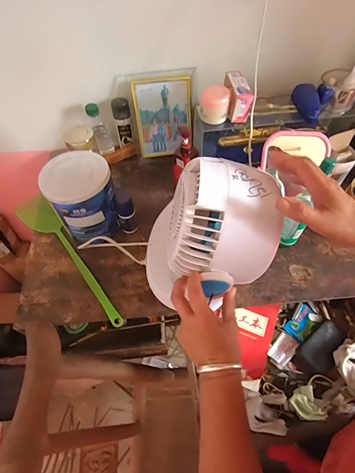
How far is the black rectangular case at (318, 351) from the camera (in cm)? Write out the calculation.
Edges: (340, 328), (299, 370)
Real span: about 13.3 cm
Span in the image = sqrt((340 - 299)^2 + (370 - 328)^2) = 59 px
Focal length: about 280 px
Distance from the camera = focal length * real span / span in the image = 280 * 13.3 / 59 = 63.1 cm
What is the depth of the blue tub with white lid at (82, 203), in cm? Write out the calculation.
Edges: (79, 150), (79, 244)
Real span: about 20.6 cm
Span in the image = 244 - 150 = 94 px
Distance from the camera = focal length * real span / span in the image = 280 * 20.6 / 94 = 61.4 cm
